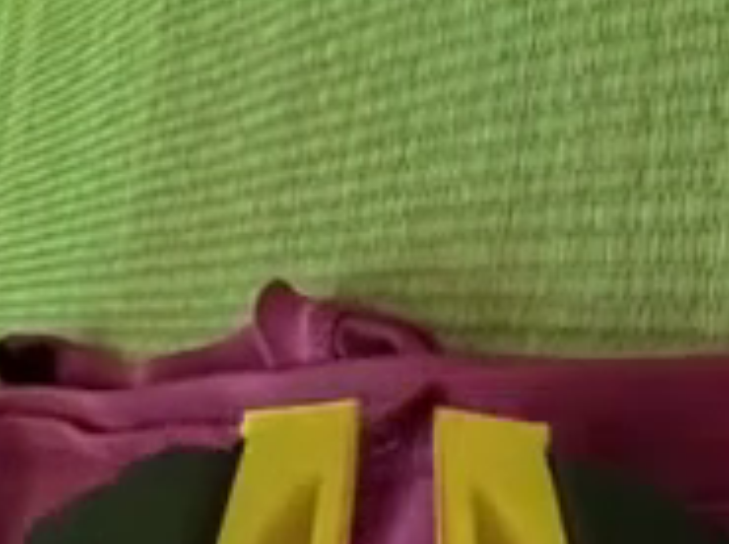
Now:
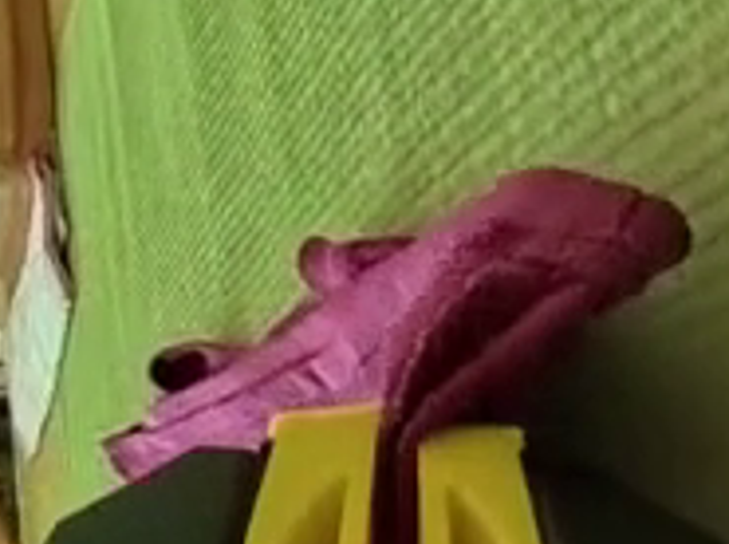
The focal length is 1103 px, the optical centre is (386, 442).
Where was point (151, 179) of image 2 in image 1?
[58, 128]
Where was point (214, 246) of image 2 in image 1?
[119, 301]
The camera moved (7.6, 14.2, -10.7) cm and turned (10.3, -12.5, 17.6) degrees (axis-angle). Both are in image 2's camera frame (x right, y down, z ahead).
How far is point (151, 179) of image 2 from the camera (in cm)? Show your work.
Same point in image 1: (58, 128)
Lens distortion: too large to triangulate
Depth: about 66.1 cm
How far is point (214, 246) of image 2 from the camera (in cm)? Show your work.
Same point in image 1: (119, 301)
Lens distortion: small
Without the rotation = (119, 301) rotated by (-10.3, 12.5, -17.6) degrees = (363, 547)
Parallax in y = 547 - 246 = 301 px
Pixels from centre = 547 - 442 = 105 px
Depth = (focal length * move down - pixels from centre * move ahead) / parallax = (1103 * 14.2 - 105 * (-10.7)) / 301 = (15662.6 - (-1123.5)) / 301 = 16786.1 / 301 = 55.8 cm
